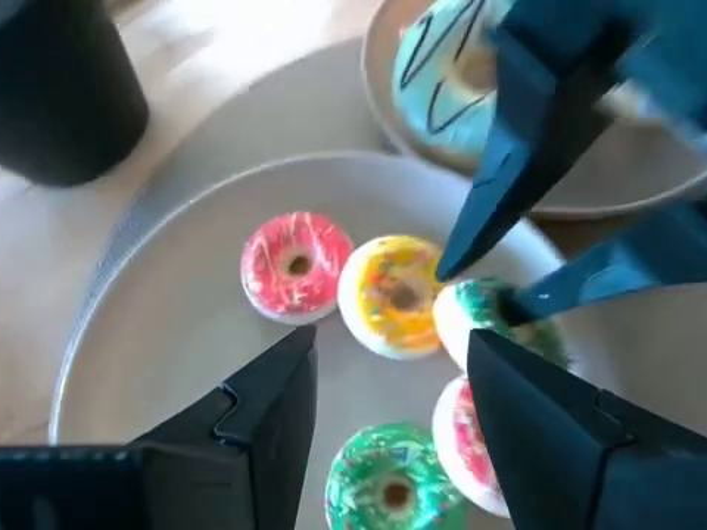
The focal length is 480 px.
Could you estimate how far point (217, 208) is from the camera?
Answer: 21.8 centimeters
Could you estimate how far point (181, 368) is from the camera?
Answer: 20.5 centimeters
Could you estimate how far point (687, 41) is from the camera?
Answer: 9.4 centimeters
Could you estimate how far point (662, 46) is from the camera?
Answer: 9.8 centimeters
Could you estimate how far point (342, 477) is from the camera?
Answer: 17.1 centimeters
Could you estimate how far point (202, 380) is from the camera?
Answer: 20.5 centimeters
